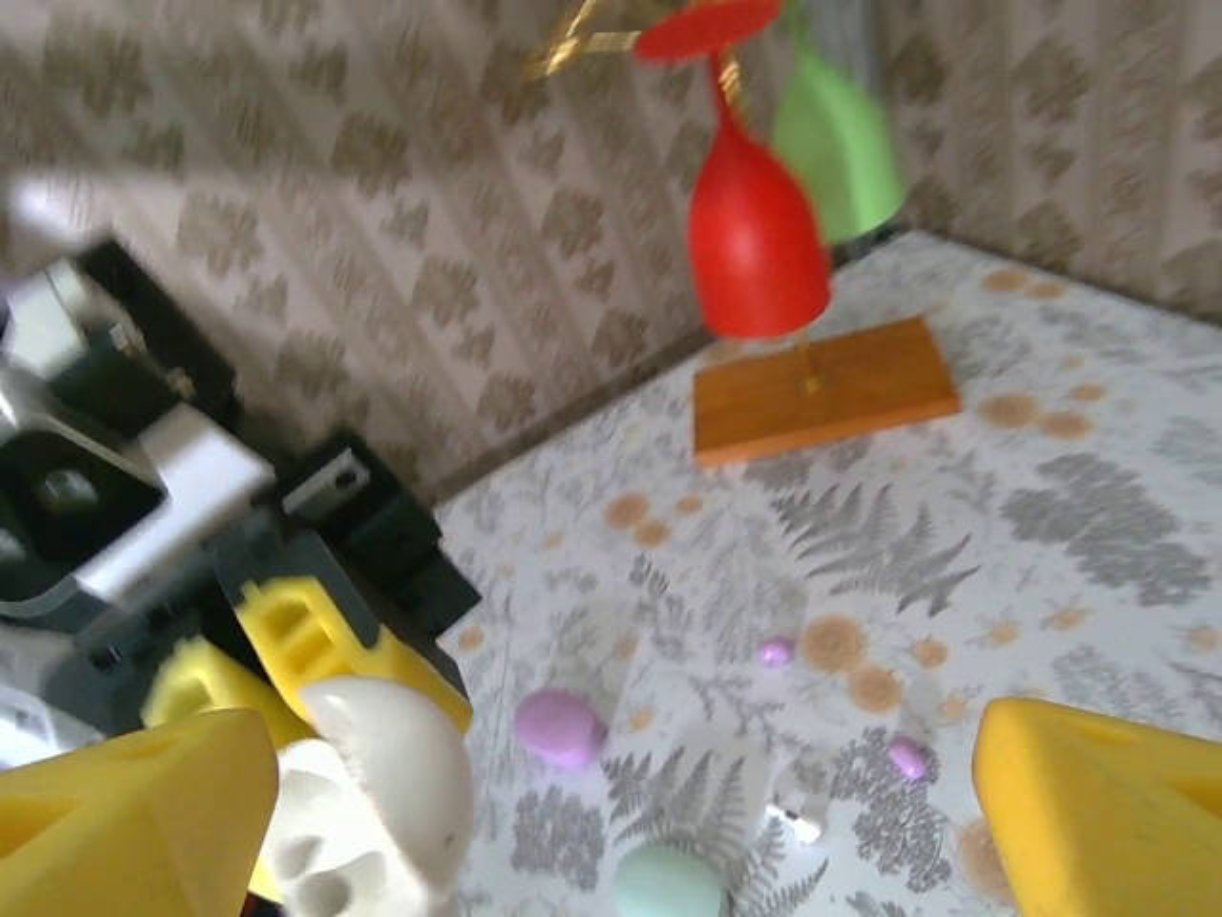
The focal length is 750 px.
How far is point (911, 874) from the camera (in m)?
0.361
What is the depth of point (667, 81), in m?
0.703
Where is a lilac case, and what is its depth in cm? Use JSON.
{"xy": [558, 726], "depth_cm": 46.3}
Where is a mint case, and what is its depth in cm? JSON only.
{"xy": [669, 885], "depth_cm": 37.2}
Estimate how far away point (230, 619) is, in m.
0.182
